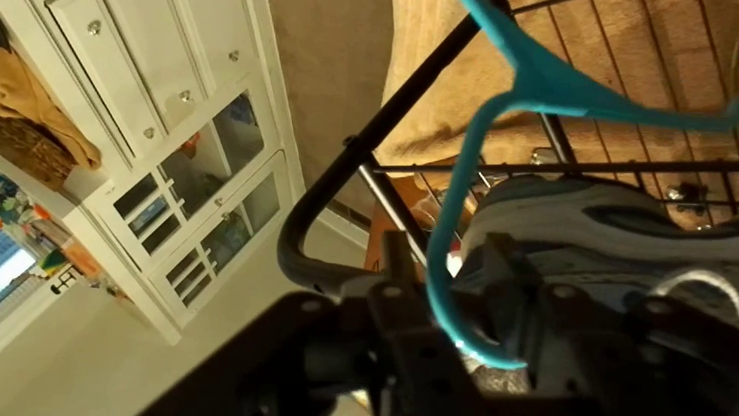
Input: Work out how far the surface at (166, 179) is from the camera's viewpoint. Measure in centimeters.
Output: 214.1
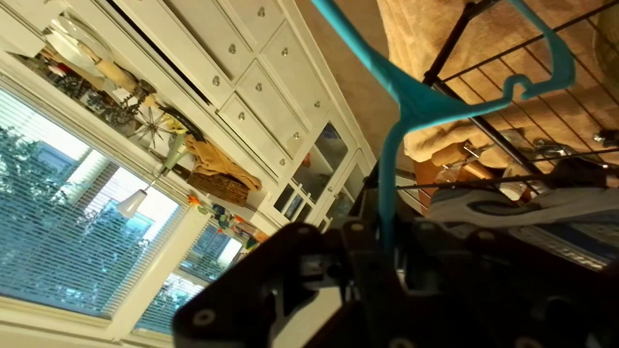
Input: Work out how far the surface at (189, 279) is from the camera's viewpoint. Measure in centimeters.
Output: 253.6
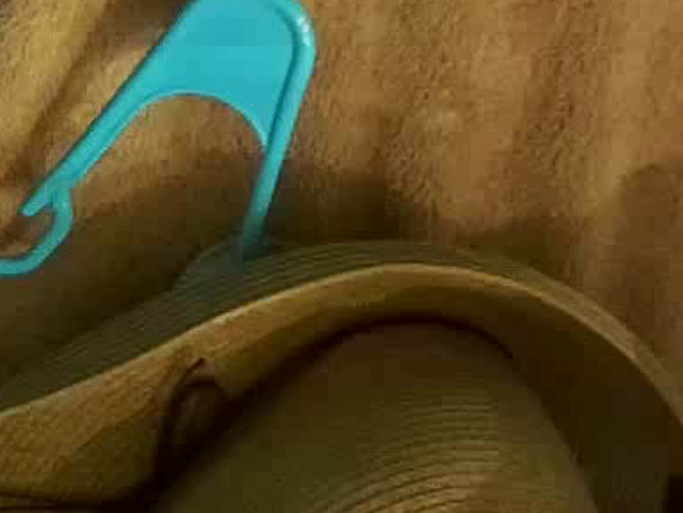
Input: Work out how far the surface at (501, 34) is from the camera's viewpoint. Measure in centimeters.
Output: 45.8
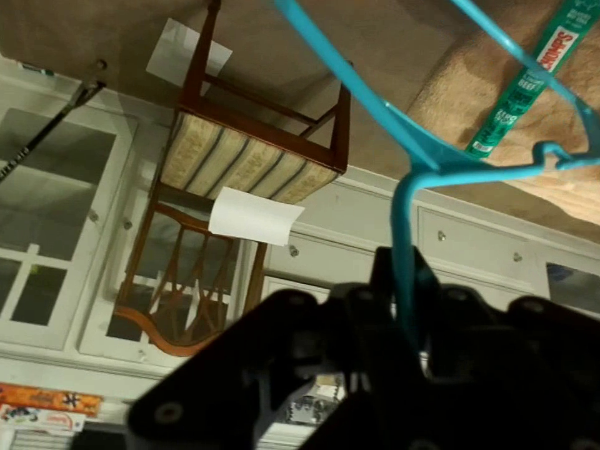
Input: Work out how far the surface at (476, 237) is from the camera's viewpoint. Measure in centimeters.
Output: 209.0
